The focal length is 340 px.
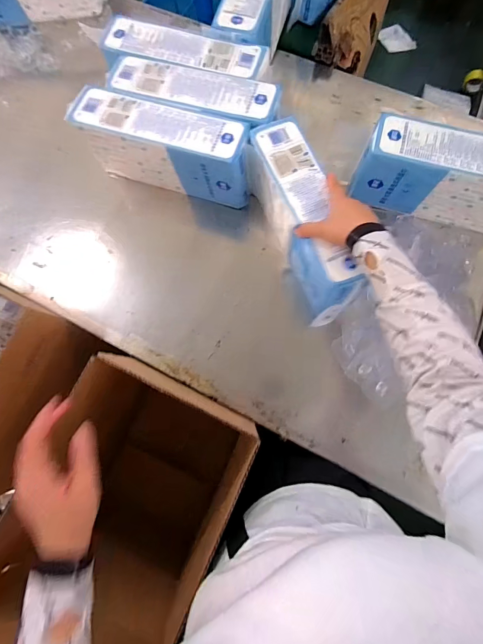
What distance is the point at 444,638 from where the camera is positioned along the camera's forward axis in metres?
0.189

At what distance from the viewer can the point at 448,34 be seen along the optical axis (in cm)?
169.2

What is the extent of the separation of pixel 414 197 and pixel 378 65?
6.933ft

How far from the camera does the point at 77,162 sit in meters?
0.767

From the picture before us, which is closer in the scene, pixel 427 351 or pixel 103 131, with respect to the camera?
pixel 427 351

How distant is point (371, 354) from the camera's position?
1.969ft

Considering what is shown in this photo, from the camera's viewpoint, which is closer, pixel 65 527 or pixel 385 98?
pixel 65 527

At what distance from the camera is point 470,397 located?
12.64 inches

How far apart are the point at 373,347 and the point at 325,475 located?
22.5cm

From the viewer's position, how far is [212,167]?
0.564m

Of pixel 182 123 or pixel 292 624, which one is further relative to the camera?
pixel 182 123

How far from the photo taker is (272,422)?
0.615 metres

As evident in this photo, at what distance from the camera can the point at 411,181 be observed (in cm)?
55.4

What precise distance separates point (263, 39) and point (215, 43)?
0.094m

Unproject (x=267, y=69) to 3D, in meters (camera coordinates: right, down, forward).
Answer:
(0.049, -0.471, 0.569)

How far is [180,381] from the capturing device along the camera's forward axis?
63.1cm

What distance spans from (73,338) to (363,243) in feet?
1.849

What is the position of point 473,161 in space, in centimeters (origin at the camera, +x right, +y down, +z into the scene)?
(37.4, -25.9, 49.9)

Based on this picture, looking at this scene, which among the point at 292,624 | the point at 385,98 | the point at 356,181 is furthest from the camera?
the point at 385,98

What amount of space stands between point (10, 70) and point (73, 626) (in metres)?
1.055

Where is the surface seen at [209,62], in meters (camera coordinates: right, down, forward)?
(-0.058, -0.481, 0.569)

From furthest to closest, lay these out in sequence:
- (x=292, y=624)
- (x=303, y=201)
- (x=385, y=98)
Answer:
(x=385, y=98), (x=303, y=201), (x=292, y=624)

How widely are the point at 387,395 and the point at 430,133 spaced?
446 mm
